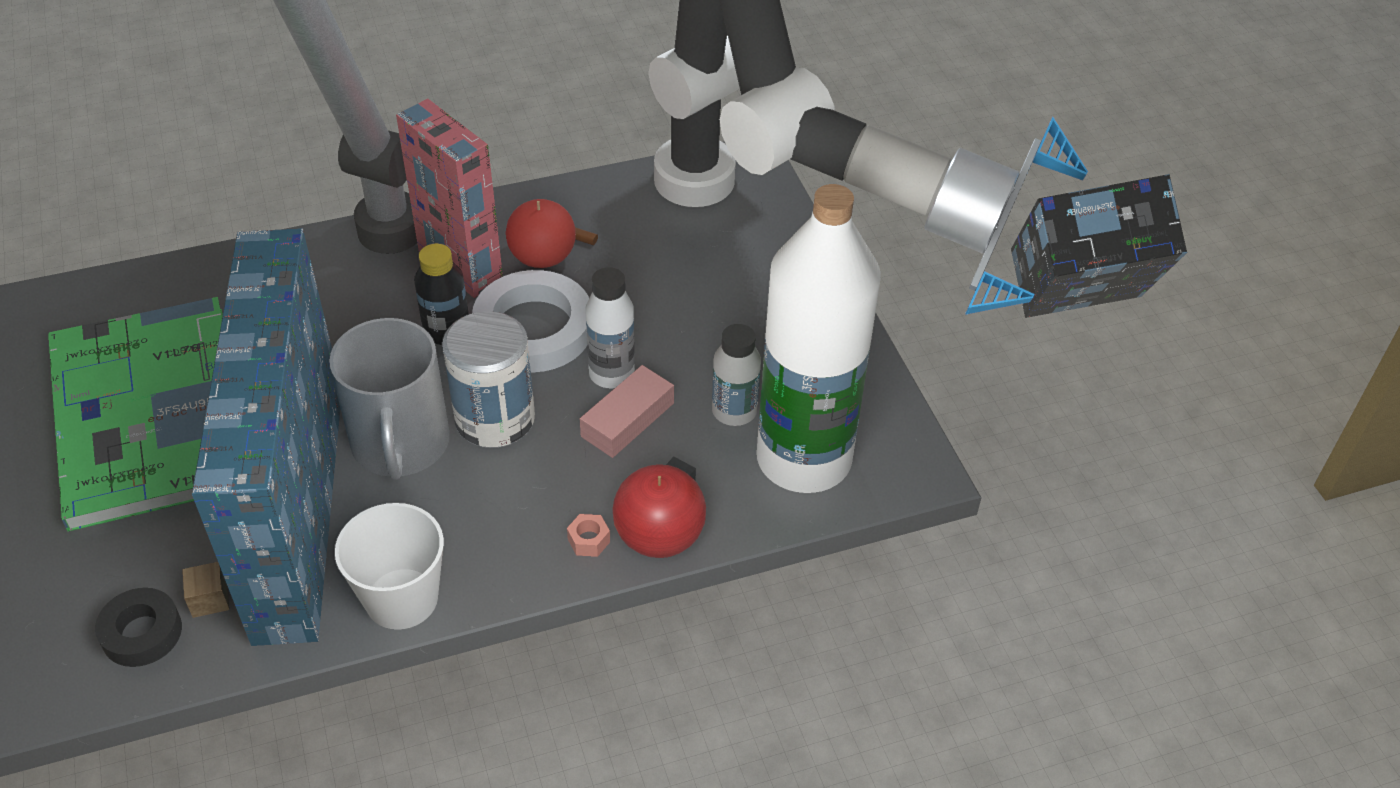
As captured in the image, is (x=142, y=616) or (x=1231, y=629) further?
(x=1231, y=629)

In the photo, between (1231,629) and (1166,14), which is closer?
(1231,629)

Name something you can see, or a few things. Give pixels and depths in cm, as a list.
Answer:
- bottle (817,347): 118.6 cm
- cup (392,561): 125.3 cm

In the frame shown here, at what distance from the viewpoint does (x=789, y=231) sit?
155.7 cm

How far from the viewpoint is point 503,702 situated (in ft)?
6.391

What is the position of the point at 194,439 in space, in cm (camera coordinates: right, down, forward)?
(-45.5, 4.1, 133.2)

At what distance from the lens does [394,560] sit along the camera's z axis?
1.253 m

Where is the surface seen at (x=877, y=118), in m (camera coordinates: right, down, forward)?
(0.332, -0.516, 2.774)

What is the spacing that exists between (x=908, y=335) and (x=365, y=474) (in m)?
1.259

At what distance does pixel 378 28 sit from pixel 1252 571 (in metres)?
1.911

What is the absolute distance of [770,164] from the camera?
1.224 metres

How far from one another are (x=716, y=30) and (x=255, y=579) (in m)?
0.672

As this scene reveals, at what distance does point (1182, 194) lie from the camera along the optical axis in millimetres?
2647

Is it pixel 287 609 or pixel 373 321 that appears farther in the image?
pixel 373 321

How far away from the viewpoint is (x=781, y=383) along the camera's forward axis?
1.236 metres

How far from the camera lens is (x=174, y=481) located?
1301mm

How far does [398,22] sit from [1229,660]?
1.955 metres

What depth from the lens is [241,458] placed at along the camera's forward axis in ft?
3.543
